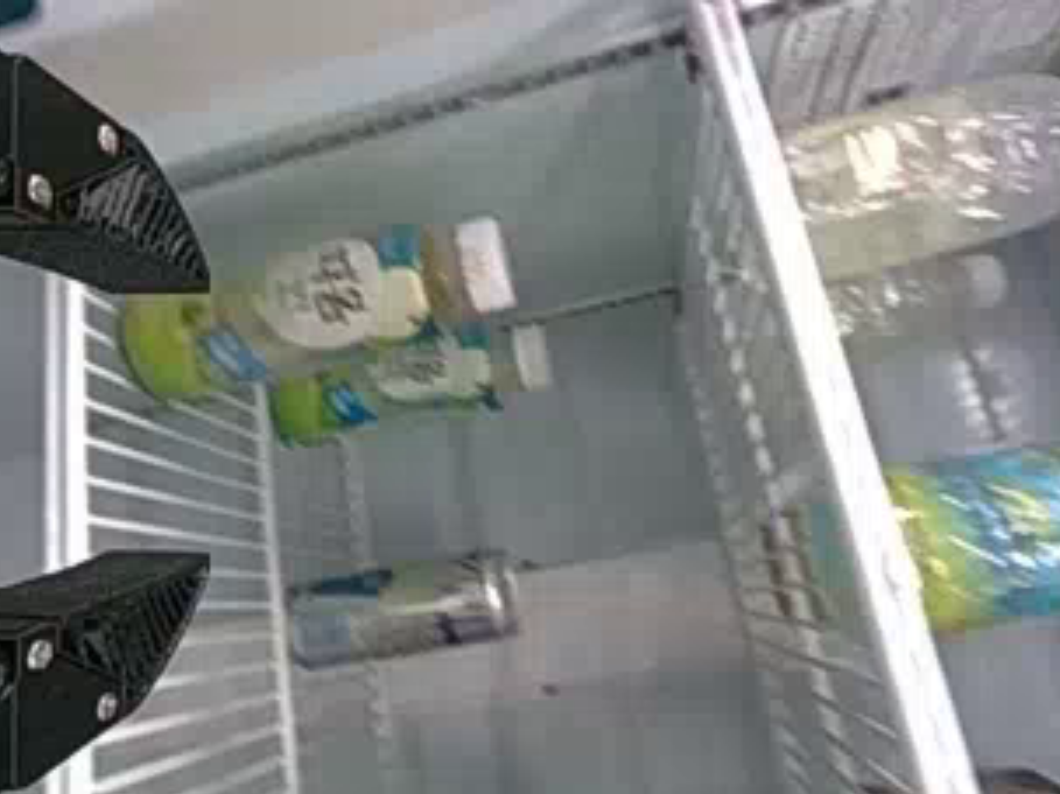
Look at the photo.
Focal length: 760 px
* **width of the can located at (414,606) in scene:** 5 centimetres
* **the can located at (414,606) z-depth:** 43 centimetres
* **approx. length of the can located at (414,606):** 13 centimetres
